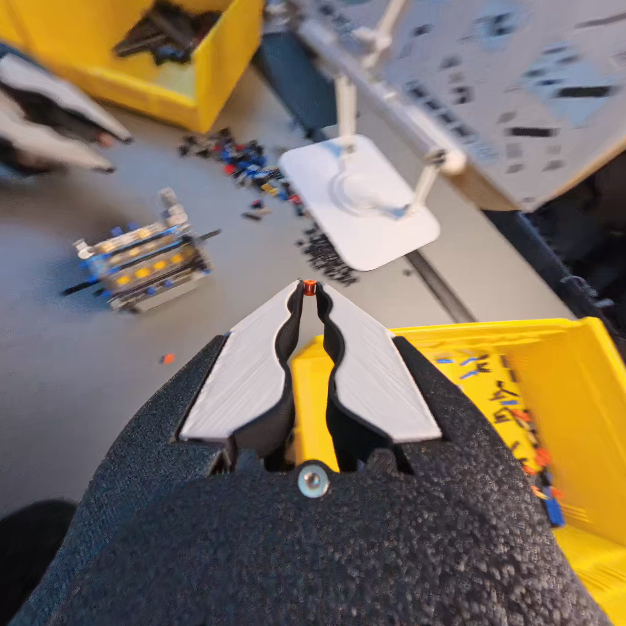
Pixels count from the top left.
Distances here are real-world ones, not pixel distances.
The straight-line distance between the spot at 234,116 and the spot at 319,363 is 40.5 centimeters.
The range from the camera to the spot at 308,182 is 38.6 centimeters.
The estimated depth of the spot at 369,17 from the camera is 21.0 centimeters.
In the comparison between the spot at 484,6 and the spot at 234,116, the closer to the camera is the spot at 484,6.
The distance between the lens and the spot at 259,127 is 41.3 centimeters.
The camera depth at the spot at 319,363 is 29.2 centimeters.
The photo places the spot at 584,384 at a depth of 26.2 centimeters.
